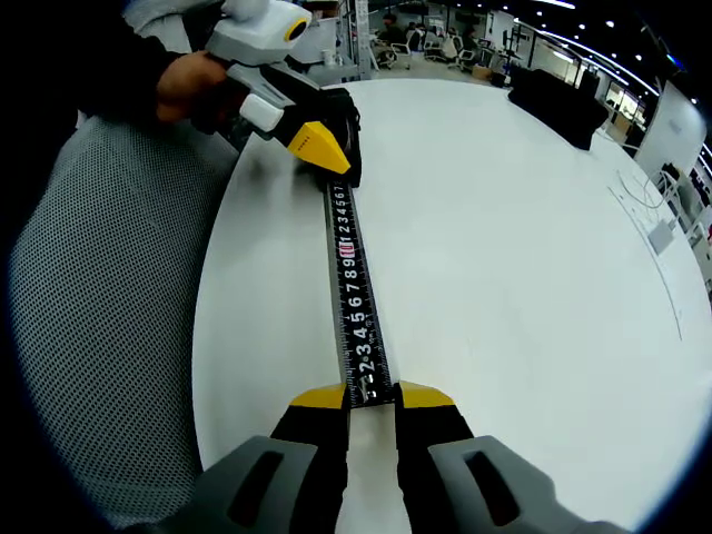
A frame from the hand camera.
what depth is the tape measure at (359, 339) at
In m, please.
0.127
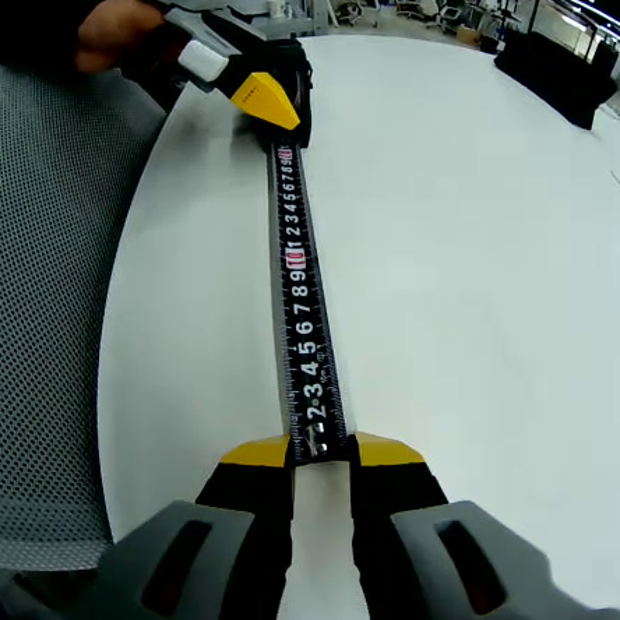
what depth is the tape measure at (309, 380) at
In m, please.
0.127
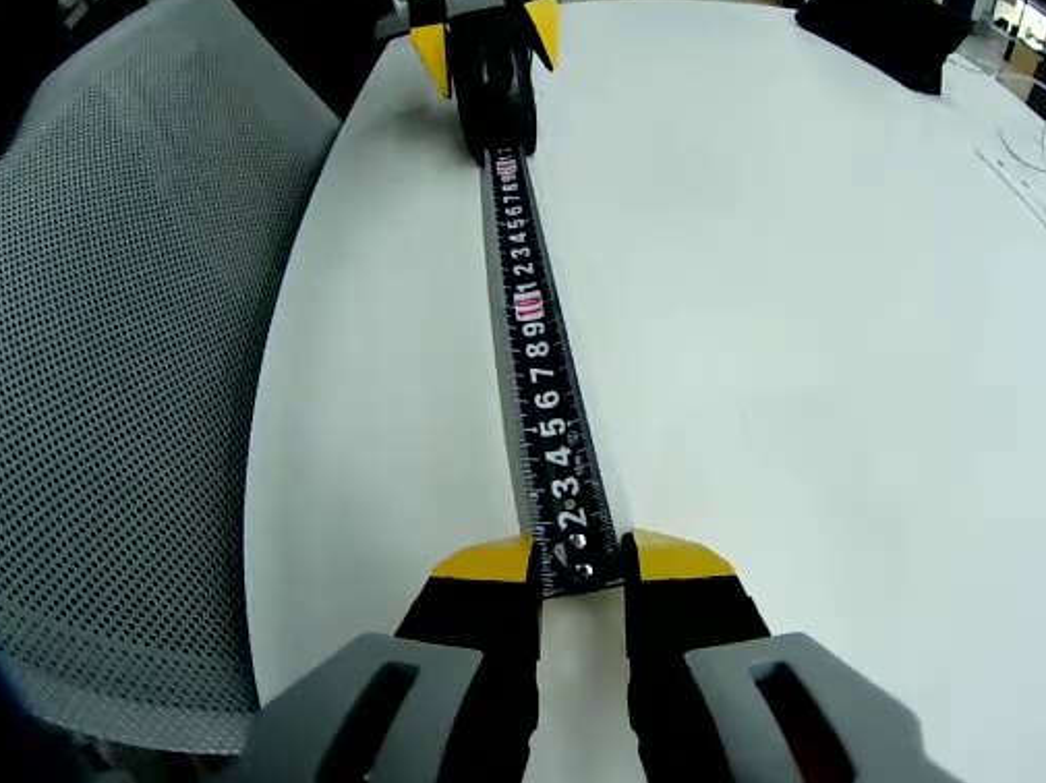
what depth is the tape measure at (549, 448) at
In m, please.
0.136
